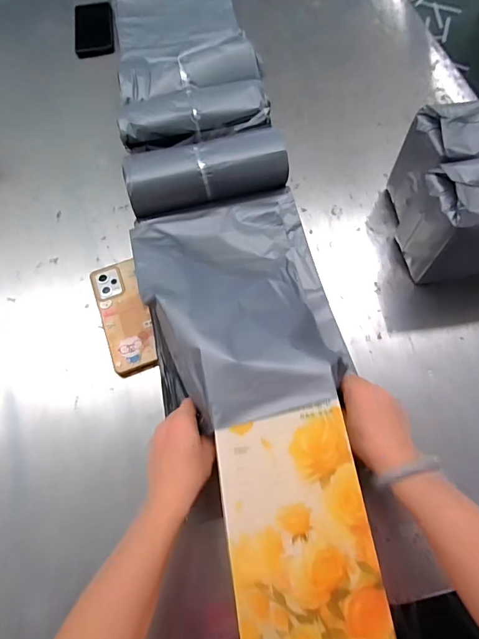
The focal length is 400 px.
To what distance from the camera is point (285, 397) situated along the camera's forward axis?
39.6cm

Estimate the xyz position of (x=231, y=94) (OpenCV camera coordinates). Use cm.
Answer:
(-1.3, -35.1, 62.2)

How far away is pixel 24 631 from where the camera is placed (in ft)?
1.362

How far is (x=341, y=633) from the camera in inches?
12.88

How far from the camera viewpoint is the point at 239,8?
2.808 ft

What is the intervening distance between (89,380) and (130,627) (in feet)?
0.937

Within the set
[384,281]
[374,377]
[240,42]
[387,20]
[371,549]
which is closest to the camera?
[371,549]

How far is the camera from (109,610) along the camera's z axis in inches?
11.88

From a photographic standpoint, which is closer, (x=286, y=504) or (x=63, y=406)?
(x=286, y=504)

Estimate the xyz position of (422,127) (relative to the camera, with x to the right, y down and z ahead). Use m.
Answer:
(0.229, -0.240, 0.498)

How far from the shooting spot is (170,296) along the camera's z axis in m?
0.467

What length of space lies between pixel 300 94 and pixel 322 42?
156 mm

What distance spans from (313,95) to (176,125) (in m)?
0.279

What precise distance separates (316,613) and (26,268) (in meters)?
0.557

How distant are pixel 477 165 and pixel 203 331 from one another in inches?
14.42

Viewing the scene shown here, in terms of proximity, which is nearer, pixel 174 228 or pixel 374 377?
pixel 374 377

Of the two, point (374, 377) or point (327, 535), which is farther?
point (374, 377)

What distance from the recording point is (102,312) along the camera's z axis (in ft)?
1.790

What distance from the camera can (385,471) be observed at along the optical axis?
15.11 inches

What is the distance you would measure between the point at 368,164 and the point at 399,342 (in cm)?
30.3

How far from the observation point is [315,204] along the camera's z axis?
617 millimetres

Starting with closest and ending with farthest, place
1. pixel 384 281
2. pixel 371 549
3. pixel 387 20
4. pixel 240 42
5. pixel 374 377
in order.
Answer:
pixel 371 549, pixel 374 377, pixel 384 281, pixel 240 42, pixel 387 20

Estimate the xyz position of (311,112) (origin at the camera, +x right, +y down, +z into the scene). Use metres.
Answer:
(0.128, -0.366, 0.703)
